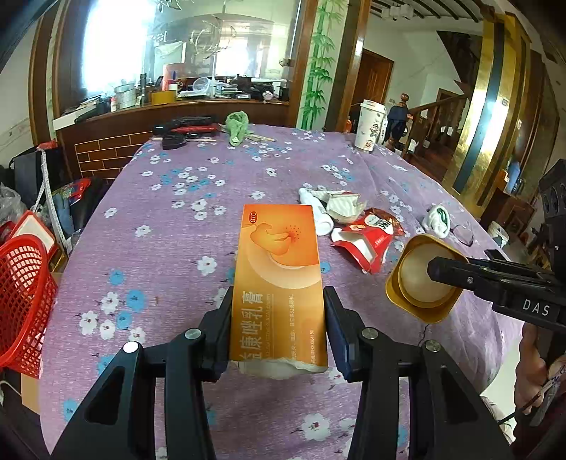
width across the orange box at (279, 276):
4.4 centimetres
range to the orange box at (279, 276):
11.1 centimetres
